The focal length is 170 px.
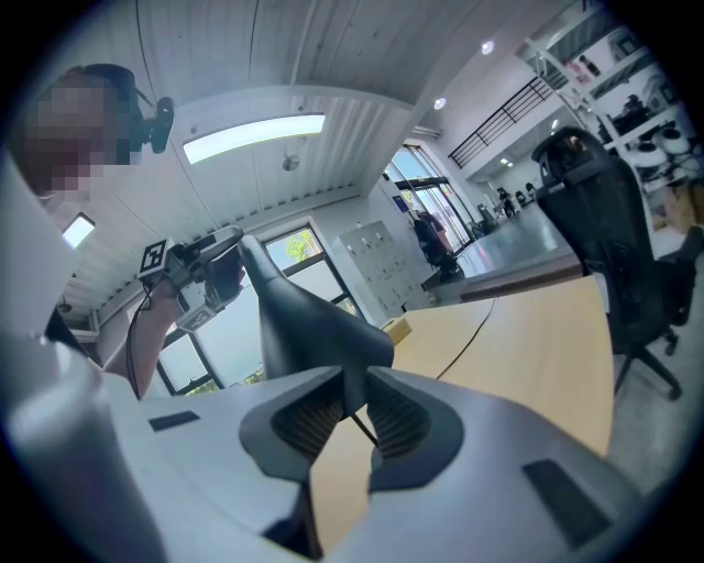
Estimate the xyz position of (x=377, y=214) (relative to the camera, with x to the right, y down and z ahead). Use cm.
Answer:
(49.6, -146.7, 321.1)

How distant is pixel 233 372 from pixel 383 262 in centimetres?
284.0

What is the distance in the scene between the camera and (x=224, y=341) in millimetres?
2096

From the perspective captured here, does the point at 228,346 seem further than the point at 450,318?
Yes

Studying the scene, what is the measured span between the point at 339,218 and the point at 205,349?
3.133m

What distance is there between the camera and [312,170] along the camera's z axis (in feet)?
6.885

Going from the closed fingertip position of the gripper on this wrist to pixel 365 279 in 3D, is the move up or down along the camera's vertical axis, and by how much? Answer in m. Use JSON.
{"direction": "up", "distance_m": 0.144}

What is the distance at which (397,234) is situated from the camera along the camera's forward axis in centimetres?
325.6

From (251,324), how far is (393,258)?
7.996 feet

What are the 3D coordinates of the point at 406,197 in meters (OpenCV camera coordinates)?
(1.348, -2.279, 3.820)

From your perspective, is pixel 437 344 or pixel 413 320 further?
pixel 413 320

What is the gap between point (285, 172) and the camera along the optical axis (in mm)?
1840

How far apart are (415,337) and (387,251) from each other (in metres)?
1.975

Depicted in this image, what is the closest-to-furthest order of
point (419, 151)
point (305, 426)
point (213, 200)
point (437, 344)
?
point (305, 426)
point (437, 344)
point (213, 200)
point (419, 151)

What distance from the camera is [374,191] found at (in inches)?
131.90

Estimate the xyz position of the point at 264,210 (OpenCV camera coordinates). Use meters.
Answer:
(-1.419, -1.212, 2.318)

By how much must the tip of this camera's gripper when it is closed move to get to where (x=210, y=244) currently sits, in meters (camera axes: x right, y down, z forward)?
(-0.220, -0.120, 0.105)

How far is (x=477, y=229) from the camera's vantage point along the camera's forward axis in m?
4.333

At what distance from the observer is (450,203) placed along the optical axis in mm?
4383

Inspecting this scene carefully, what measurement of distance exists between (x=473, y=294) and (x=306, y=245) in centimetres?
277.5

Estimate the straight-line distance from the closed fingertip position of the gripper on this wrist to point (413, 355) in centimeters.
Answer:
56.4

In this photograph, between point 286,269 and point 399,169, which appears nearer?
point 286,269

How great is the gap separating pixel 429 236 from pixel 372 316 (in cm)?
170.7

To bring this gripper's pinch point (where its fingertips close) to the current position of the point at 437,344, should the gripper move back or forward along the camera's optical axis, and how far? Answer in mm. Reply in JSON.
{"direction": "forward", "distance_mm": 444}

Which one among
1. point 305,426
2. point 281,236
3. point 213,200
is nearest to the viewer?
point 305,426

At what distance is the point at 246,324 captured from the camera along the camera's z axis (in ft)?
7.466

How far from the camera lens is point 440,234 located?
289.3 centimetres
